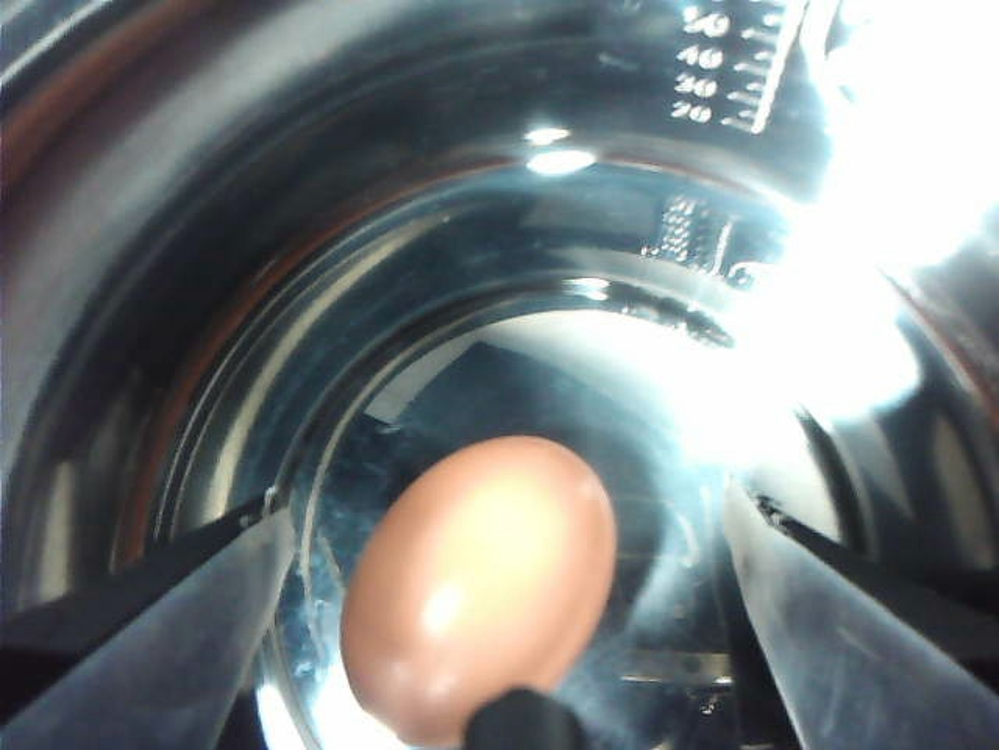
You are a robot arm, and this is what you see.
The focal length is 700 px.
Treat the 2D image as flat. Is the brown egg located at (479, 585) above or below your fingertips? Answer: below
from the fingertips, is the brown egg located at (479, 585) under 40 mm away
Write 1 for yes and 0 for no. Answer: 1
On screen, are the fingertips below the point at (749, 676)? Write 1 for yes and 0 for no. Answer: 0
